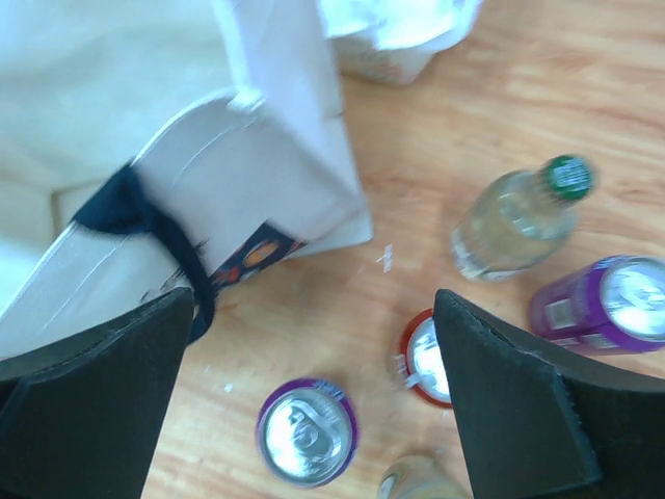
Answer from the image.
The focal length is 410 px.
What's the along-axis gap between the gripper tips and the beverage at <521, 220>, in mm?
97
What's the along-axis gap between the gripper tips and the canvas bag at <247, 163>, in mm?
75
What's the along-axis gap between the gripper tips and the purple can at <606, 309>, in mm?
51
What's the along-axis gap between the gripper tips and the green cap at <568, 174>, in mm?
88
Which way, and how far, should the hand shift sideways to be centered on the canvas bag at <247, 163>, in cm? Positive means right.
-3.3
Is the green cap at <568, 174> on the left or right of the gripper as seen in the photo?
right
